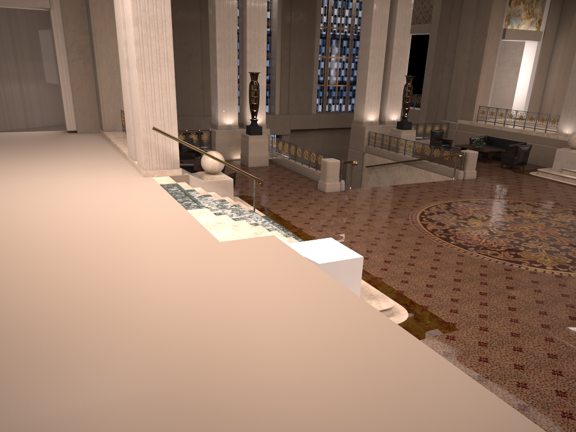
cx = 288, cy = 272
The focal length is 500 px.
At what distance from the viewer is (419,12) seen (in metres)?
22.2

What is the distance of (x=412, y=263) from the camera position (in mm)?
8517

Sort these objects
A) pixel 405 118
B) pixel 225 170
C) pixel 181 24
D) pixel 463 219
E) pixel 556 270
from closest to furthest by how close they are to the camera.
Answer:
pixel 556 270 < pixel 463 219 < pixel 225 170 < pixel 405 118 < pixel 181 24

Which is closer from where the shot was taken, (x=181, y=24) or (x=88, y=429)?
(x=88, y=429)

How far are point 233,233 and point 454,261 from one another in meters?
4.16

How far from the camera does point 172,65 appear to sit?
913cm

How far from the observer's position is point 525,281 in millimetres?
7948

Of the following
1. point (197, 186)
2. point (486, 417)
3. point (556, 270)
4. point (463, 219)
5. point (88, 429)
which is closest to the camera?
point (88, 429)

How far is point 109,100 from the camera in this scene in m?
14.1

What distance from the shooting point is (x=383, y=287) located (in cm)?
756

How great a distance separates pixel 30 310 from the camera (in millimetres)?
4529

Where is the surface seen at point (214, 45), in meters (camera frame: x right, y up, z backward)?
(-2.31, 7.17, -15.62)

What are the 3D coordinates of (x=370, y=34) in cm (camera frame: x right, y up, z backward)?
(296, 851, -1766)

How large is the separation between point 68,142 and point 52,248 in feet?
27.8

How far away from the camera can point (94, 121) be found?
48.3 feet

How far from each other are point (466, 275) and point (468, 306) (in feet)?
3.87

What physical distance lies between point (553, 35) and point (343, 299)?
22477 mm

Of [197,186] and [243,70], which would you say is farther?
[243,70]

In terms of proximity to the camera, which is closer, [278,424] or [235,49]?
[278,424]

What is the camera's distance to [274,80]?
23874 millimetres

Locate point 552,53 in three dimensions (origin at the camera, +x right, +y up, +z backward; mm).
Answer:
(11610, 9635, -21786)

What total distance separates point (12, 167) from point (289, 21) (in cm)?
1695

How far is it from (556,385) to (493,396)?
234 centimetres
